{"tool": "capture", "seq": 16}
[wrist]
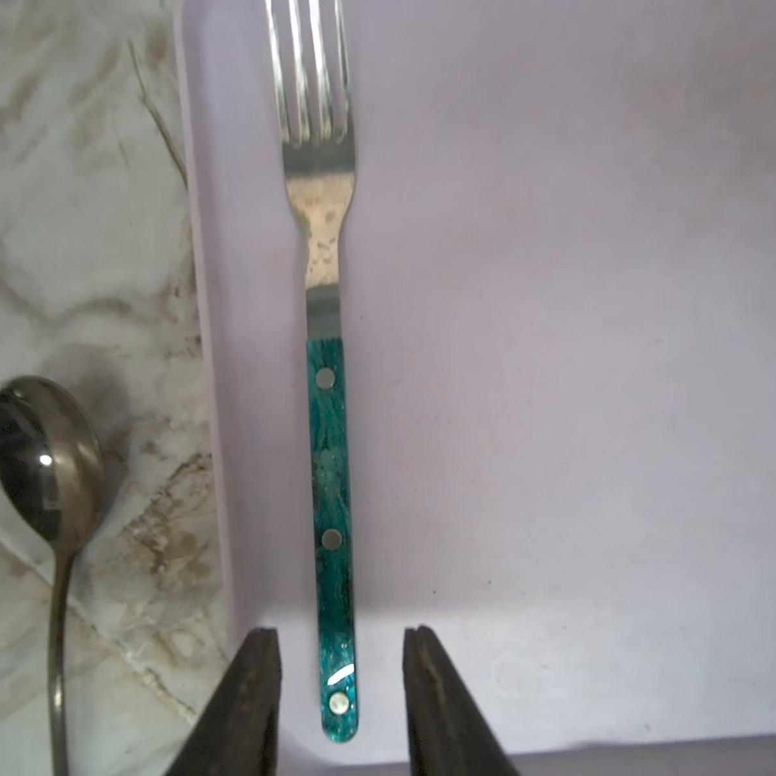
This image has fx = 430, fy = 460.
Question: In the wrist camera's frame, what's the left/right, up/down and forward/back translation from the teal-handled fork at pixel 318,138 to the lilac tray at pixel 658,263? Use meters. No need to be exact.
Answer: 0.11 meters right / 0.04 meters down / 0.01 meters back

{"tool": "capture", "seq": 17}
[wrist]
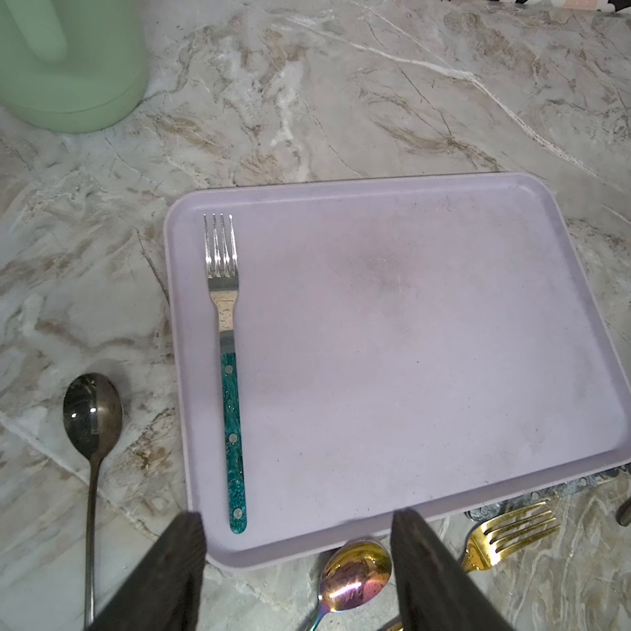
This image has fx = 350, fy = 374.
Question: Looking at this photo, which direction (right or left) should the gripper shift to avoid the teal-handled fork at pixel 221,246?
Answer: right

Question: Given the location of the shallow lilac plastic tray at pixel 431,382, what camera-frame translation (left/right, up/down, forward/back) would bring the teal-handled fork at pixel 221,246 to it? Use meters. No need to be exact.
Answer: 0.17 meters right / 0.10 meters down / 0.00 meters forward

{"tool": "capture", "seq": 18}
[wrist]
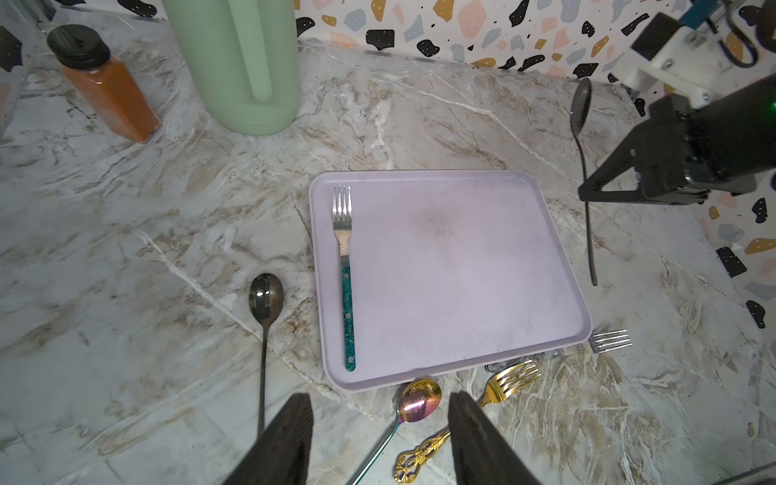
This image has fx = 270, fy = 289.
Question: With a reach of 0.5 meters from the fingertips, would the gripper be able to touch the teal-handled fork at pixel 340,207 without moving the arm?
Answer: yes

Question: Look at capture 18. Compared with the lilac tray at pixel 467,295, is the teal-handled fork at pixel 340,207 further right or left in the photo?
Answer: left

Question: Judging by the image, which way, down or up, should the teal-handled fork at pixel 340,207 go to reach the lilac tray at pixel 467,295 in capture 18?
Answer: down

